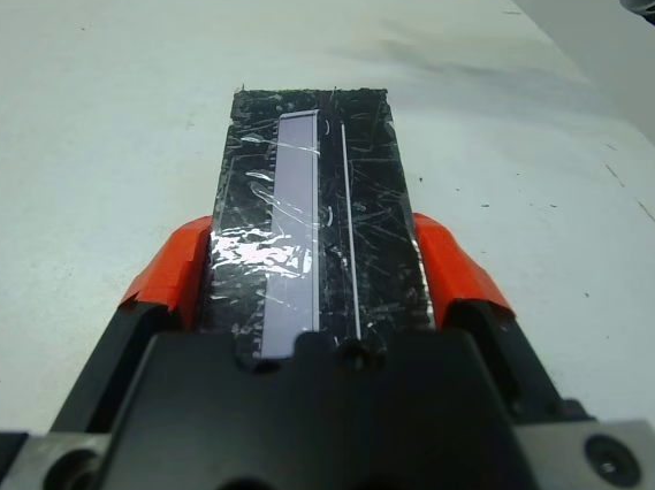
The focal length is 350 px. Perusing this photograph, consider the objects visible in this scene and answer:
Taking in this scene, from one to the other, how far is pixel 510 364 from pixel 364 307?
0.118 feet

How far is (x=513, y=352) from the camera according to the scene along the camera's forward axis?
7.0 centimetres

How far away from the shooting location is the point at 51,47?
0.625 feet

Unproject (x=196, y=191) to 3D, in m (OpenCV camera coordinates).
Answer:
(-0.053, -0.022, 0.138)

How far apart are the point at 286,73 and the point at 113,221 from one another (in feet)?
0.462

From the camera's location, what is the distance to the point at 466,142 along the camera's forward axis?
0.193m

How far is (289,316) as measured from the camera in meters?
0.090

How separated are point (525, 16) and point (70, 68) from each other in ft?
1.323

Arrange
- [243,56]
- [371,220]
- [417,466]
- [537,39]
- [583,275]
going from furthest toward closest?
[537,39]
[243,56]
[583,275]
[371,220]
[417,466]

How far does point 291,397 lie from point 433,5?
392mm

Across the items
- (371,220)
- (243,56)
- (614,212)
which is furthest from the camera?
(243,56)

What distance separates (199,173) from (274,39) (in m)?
0.145

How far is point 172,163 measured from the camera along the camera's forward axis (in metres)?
0.146

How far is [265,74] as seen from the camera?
8.13 inches

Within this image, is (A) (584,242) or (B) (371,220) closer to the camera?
(B) (371,220)

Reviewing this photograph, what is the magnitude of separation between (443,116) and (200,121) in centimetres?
13.5

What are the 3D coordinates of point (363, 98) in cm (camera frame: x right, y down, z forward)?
(1.4, -5.9, 14.3)

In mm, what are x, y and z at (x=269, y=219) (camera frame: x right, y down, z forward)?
(-18, -8, 108)

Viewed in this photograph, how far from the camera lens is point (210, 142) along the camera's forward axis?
15.9cm

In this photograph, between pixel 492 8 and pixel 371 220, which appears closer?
pixel 371 220

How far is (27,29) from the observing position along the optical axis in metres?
0.200

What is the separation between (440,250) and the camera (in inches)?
3.93

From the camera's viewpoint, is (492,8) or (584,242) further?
(492,8)
